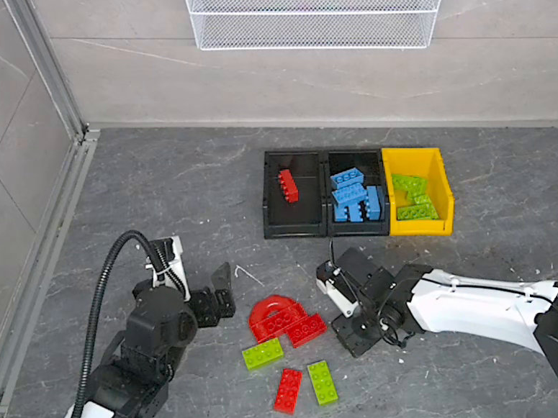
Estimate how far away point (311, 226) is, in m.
1.010
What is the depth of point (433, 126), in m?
1.240
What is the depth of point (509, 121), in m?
1.273
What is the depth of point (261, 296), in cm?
95.5
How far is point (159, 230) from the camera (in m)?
1.050
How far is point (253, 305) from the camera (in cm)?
94.2
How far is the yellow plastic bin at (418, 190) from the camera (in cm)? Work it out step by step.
Physical size ≈ 19.7 cm
Opposite edges: (413, 144), (423, 237)
Size in pixels = √((423 − 413)² + (237 − 144)²) = 94 px
Focal length ≈ 520 px
Depth = focal length × physical size ÷ size in pixels = 520 × 19.7 ÷ 94 = 109.0 cm
